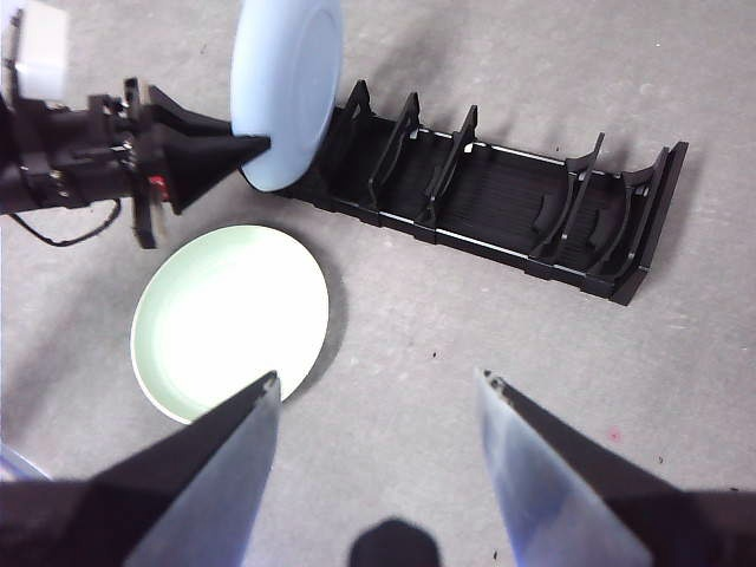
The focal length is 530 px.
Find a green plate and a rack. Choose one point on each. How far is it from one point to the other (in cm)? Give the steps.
Green plate: at (232, 313), depth ≈ 53.7 cm
Rack: at (495, 201), depth ≈ 52.0 cm
Difference in the image plane ≈ 28.5 cm
Depth difference = 53.7 − 52.0 = 1.7 cm
Distance = √(difference in the image plane² + depth difference²) = √(28.5² + 1.7²) = 28.6 cm
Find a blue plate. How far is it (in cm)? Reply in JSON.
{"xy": [286, 88], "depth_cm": 40.2}
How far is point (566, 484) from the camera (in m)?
0.09
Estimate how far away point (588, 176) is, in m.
0.45
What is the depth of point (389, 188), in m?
0.55
